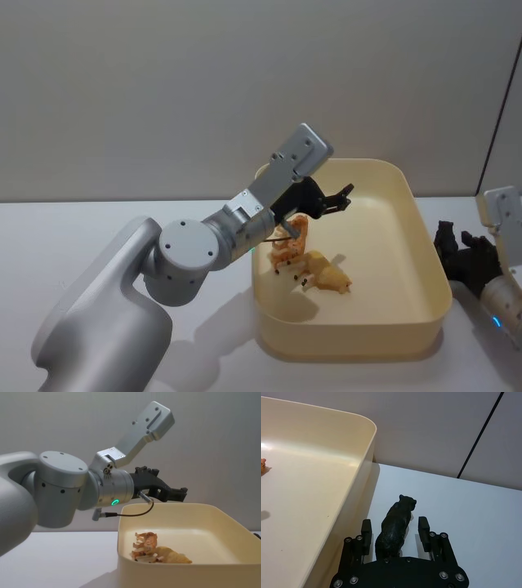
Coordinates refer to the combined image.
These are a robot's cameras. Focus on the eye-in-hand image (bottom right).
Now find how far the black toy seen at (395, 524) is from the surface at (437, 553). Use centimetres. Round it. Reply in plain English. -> The distance separating the surface at (437, 553) and the black toy seen at (395, 524) is roughly 5 centimetres.
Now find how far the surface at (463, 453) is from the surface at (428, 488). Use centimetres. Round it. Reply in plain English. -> The distance separating the surface at (428, 488) and the surface at (463, 453) is roughly 9 centimetres.
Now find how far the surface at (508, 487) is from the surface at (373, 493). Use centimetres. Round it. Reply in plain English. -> The distance separating the surface at (373, 493) and the surface at (508, 487) is roughly 27 centimetres.
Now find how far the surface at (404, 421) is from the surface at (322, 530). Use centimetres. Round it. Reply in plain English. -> The distance separating the surface at (322, 530) and the surface at (404, 421) is roughly 20 centimetres.
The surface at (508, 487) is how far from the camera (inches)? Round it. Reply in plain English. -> The distance from the camera to the surface at (508, 487) is 12 inches.
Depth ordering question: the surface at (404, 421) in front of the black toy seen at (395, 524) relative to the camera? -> nope
